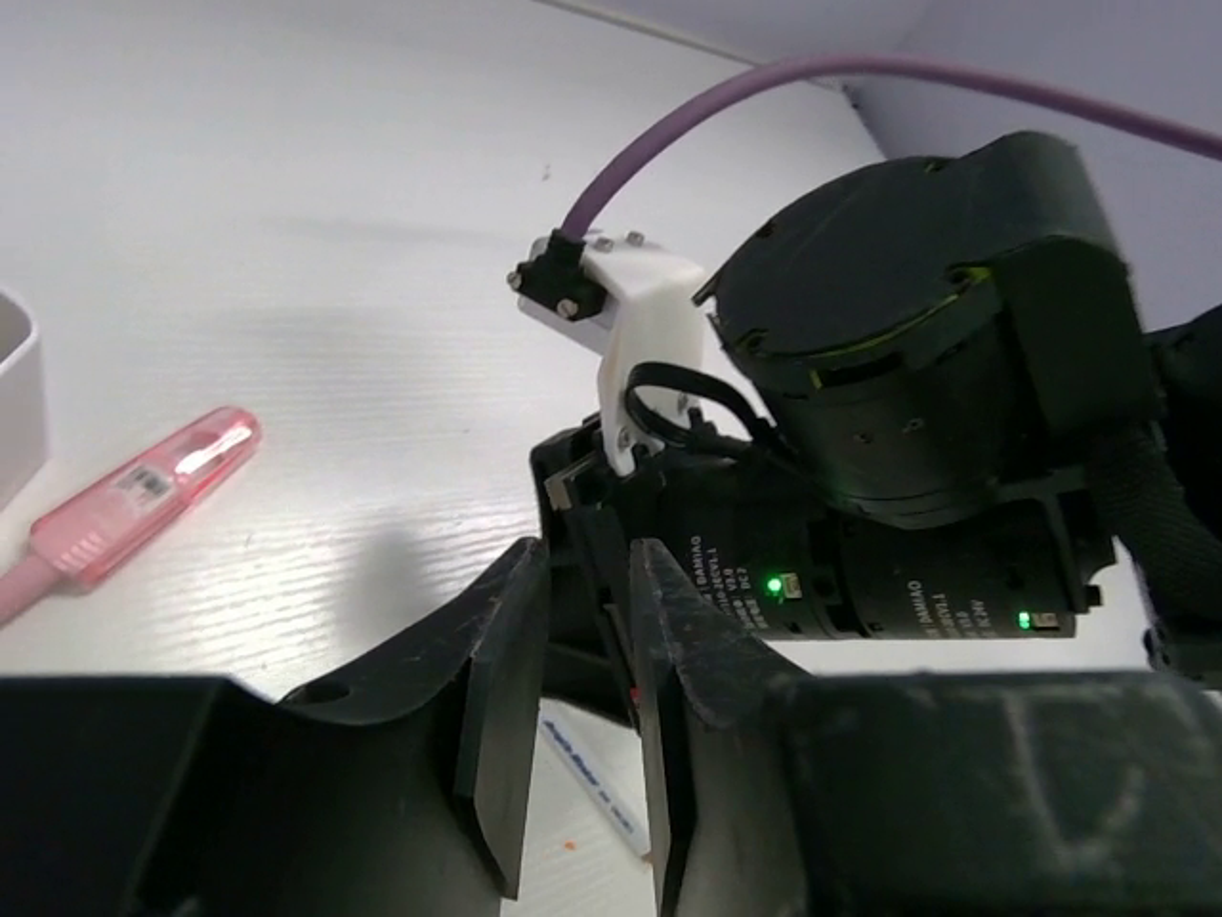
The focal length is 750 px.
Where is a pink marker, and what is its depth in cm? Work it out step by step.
Position in the image: (83, 539)
Edges: (100, 479), (142, 544)
Size in pixels = √((142 − 100)² + (544 − 479)²) = 77 px
Physical size ≈ 2.6 cm
Depth = focal length × physical size / size in pixels = 750 × 2.6 / 77 = 25.3 cm
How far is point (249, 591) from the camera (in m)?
0.27
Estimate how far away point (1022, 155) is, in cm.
12.6
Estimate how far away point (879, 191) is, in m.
0.14
